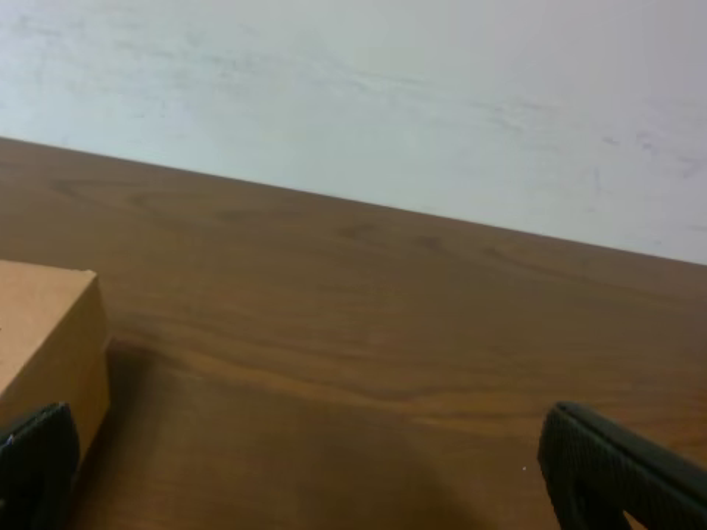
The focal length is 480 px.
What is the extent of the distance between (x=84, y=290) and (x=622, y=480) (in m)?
0.218

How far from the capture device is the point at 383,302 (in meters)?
0.438

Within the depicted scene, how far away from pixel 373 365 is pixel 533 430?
0.117m

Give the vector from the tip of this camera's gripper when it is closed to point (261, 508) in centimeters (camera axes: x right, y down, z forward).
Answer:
(-3.9, 9.5, 15.5)

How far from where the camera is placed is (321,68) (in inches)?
20.45

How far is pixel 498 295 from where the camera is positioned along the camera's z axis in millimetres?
493

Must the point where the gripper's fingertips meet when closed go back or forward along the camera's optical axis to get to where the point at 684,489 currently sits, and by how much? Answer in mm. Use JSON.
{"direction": "back", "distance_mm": 26}

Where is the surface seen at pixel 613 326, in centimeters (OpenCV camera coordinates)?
(24.7, 5.9, 48.5)

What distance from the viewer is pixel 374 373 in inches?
14.08

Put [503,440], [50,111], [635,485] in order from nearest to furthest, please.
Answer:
[635,485] → [503,440] → [50,111]

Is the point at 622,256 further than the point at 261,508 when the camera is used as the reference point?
Yes

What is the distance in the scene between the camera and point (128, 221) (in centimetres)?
46.6

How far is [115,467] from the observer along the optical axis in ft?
0.814

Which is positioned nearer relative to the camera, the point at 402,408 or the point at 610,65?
the point at 402,408

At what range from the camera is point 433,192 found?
608 millimetres

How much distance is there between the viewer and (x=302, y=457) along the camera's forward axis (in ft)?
0.928

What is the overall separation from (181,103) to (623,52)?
1.586 ft

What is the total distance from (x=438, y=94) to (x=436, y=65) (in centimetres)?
3.2

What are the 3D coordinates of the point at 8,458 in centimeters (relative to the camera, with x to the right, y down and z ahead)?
(-5.4, 3.0, 6.9)

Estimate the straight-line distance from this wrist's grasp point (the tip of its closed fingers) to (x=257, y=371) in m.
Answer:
0.248

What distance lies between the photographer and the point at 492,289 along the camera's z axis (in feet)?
1.637

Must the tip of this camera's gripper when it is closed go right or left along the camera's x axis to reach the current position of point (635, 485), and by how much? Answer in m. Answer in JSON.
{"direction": "right", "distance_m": 0.053}

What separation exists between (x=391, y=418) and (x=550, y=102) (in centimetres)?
41.3

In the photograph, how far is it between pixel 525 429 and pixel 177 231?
1.159 ft

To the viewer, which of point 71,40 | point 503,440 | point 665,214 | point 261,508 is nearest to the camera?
point 261,508

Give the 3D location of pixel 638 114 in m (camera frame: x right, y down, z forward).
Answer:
(0.314, -0.168, 0.562)

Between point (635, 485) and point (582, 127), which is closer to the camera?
point (635, 485)
